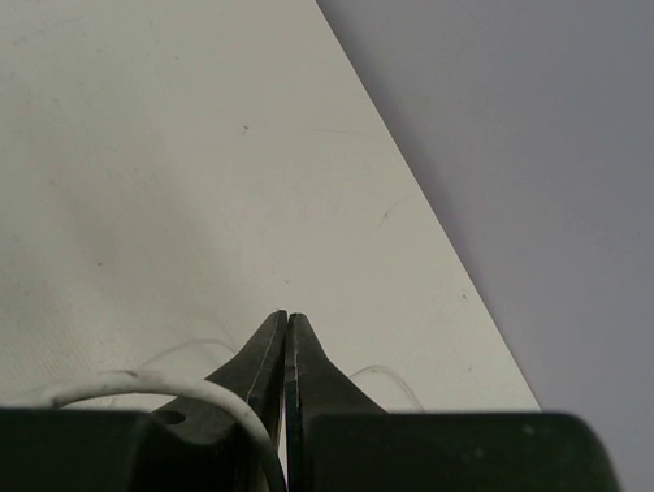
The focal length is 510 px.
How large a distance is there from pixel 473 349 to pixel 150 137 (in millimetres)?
401

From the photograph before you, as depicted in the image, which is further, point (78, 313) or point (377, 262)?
point (377, 262)

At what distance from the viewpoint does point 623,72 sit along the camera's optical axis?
41.1 cm

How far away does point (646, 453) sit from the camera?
1.770ft

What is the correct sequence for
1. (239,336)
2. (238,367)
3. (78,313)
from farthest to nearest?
(239,336) → (78,313) → (238,367)

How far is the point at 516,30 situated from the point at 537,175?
13.2cm

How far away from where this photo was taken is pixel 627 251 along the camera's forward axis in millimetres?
466

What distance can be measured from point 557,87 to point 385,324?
10.44 inches

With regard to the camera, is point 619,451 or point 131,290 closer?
point 131,290

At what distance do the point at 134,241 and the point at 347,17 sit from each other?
13.78 inches

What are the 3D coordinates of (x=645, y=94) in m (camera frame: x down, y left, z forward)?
(-0.117, -0.247, 0.407)

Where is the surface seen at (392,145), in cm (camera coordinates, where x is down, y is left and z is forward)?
(-11.3, -7.3, 58.4)

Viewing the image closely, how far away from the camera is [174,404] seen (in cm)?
8.1

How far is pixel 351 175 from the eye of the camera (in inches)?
21.34

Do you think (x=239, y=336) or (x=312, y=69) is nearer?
(x=239, y=336)

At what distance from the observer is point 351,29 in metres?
0.580

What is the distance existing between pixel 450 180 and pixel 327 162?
0.143 m

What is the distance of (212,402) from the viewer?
8.1 cm

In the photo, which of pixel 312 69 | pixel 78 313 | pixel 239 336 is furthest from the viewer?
pixel 312 69

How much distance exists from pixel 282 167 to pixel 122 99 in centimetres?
15.5

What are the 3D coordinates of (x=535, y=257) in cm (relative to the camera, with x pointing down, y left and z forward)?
(1.2, -21.6, 53.6)

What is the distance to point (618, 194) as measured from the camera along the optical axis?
0.452m

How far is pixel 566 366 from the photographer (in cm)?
56.5
